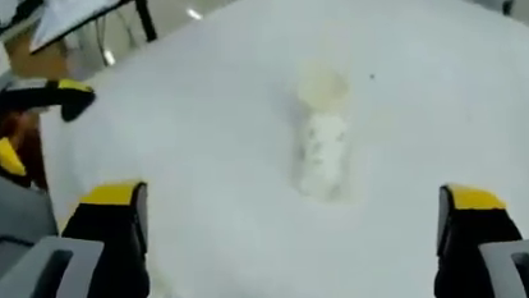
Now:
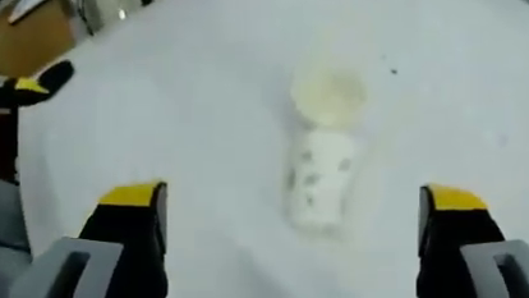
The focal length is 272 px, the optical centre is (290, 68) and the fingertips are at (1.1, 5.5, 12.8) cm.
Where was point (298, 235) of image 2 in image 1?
[310, 201]
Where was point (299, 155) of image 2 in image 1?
[306, 134]
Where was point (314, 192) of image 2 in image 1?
[320, 159]
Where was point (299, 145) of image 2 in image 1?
[305, 127]
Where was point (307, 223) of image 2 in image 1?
[315, 184]
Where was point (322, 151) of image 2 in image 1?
[323, 128]
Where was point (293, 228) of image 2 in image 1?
[305, 196]
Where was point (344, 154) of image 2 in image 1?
[340, 129]
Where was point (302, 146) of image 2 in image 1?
[307, 127]
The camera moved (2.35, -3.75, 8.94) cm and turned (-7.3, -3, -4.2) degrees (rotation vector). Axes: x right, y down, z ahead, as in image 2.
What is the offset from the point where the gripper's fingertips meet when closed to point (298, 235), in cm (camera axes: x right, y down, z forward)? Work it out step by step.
Match in image 1: (310, 201)
Lens distortion: too large to triangulate
Depth by eye ≈ 22.7 cm
Right of the camera ≈ 0.8 cm
Down from the camera ≈ 16.2 cm
From the fingertips = (right, down, depth) - fingertips = (0.8, 16.2, 22.7) - (1.1, 5.5, 12.8) = (-0.3, 10.7, 9.9) cm
Would closing now pinch that exact spot? no
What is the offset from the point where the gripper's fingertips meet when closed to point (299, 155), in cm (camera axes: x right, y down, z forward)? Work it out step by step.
Match in image 1: (306, 134)
Lens distortion: small
Corrected for the turn = (306, 134) rotated by (7.3, 3, 4.2) degrees = (316, 100)
Parallax in y = 100 - 155 = -55 px
Pixels from centre = 100 - 68 = 32 px
Depth = (focal length · move down - pixels from centre · move ahead) / parallax = (272 · (-3.75) - 32 · 8.94) / (-55) = (-1020 - 286.08) / (-55) = -1306.08 / (-55) = 23.7 cm
Right of the camera ≈ 0.9 cm
Down from the camera ≈ 7.9 cm
From the fingertips = (right, down, depth) - fingertips = (0.9, 7.9, 23.7) - (1.1, 5.5, 12.8) = (-0.2, 2.4, 10.9) cm
Would closing now pinch that exact spot? no
